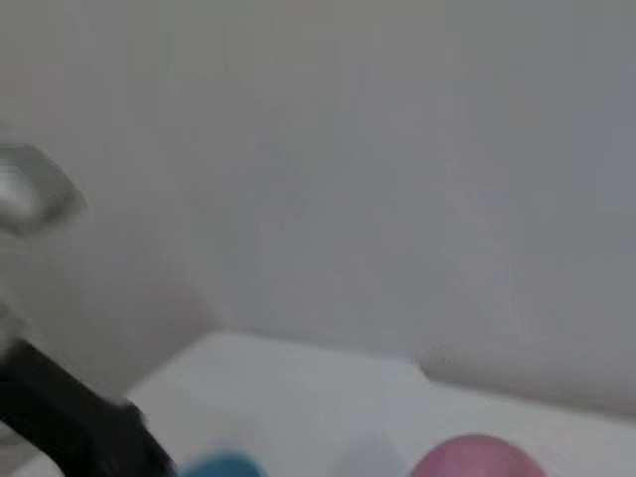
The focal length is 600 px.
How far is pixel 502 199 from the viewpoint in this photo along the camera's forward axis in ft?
1.421

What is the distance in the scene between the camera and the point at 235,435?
0.608 metres

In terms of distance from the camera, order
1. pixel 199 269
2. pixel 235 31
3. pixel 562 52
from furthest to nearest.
pixel 199 269
pixel 235 31
pixel 562 52

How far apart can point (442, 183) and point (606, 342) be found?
164 millimetres

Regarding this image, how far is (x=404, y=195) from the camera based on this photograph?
19.73 inches

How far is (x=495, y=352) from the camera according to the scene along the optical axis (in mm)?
522

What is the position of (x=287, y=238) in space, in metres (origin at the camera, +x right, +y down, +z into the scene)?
(-0.039, -0.002, 0.633)

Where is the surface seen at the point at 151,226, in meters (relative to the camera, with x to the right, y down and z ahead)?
(-0.228, -0.018, 0.795)

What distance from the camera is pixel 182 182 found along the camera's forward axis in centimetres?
70.4

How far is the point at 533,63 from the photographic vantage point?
36.7cm

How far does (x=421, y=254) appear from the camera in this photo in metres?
0.524

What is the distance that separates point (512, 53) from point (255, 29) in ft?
0.760

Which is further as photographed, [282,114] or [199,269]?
[199,269]

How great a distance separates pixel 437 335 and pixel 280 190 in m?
0.208

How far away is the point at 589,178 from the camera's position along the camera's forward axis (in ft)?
1.249

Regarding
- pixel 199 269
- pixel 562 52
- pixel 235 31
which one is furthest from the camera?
pixel 199 269

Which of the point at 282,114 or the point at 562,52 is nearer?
the point at 562,52

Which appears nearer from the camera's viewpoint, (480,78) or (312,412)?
(480,78)

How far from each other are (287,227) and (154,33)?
0.234 m

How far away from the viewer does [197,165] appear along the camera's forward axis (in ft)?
2.193

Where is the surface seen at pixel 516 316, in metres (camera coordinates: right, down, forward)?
(0.152, 0.061, 0.481)

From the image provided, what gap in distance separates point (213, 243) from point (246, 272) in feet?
0.185

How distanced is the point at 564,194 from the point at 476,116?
0.256 feet
